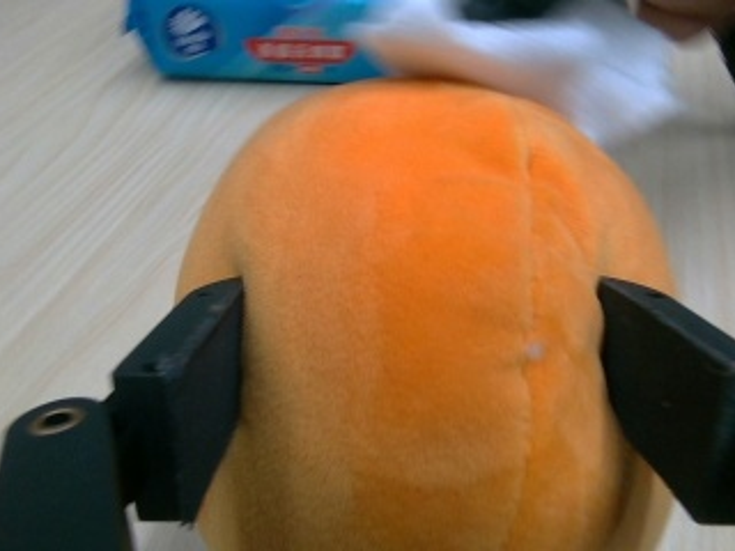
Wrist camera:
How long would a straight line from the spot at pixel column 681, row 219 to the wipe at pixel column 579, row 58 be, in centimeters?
14.0 cm.
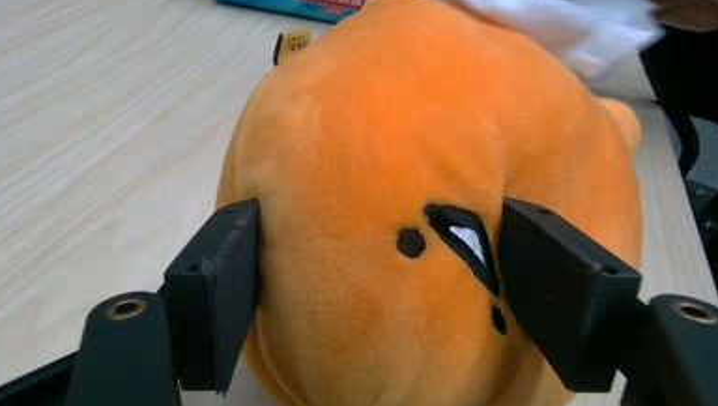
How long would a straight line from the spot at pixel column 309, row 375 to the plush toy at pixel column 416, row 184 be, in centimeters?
4.1 cm.
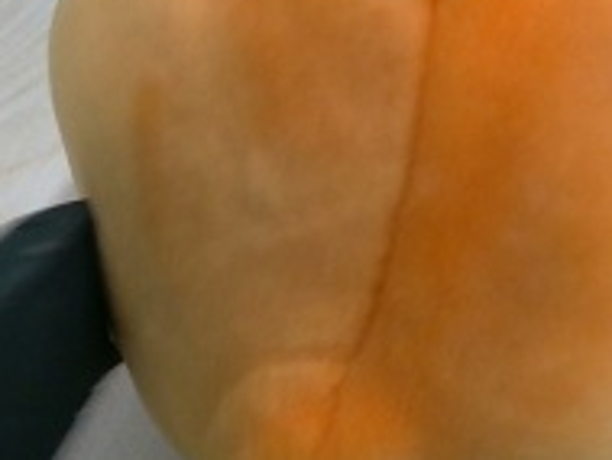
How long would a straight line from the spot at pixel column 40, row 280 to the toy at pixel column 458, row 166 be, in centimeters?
4.5 cm.
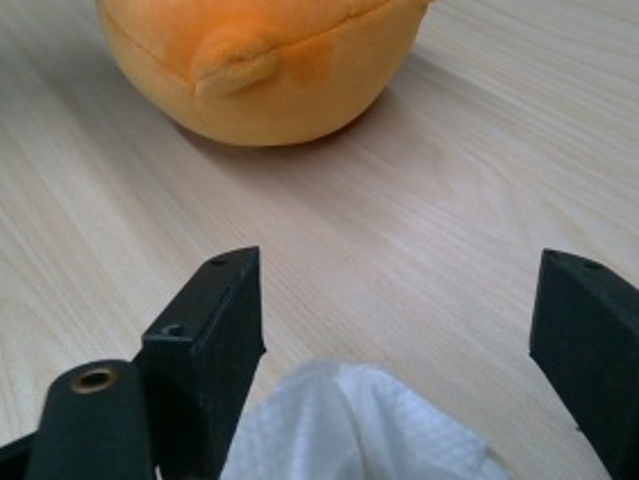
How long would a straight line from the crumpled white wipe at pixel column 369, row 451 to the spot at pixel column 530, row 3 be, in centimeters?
28.1 cm.
